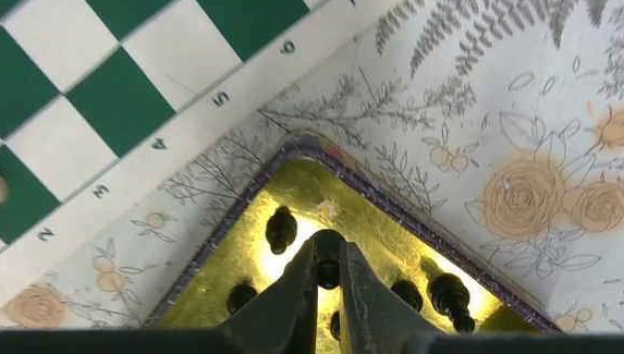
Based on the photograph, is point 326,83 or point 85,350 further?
point 326,83

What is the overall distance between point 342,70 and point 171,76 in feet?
0.250

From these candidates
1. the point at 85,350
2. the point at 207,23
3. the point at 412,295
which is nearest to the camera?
the point at 85,350

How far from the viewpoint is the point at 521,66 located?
212mm

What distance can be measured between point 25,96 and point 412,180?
0.181 m

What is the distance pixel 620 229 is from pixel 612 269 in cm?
2.3

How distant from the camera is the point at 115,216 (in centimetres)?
23.1

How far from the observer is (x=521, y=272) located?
0.238 m

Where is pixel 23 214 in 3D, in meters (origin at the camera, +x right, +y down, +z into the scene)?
(-0.139, 0.018, 0.231)

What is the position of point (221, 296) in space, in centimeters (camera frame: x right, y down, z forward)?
(-4.6, 6.1, 23.9)

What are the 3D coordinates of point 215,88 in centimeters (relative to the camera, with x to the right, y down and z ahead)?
(-4.3, -3.9, 21.4)

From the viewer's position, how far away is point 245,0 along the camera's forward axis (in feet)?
0.674

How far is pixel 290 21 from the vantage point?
20.8cm

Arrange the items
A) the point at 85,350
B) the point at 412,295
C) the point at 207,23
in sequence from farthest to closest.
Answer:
the point at 412,295 → the point at 207,23 → the point at 85,350

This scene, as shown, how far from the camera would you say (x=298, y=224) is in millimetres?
228

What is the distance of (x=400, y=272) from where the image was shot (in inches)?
9.22

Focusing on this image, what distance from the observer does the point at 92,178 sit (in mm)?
226

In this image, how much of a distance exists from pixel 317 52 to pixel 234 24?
3.8 centimetres

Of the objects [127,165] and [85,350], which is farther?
[127,165]

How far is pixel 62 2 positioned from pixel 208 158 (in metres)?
0.089

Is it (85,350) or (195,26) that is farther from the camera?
(195,26)

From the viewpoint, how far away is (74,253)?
0.778ft

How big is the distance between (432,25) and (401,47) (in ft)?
0.054
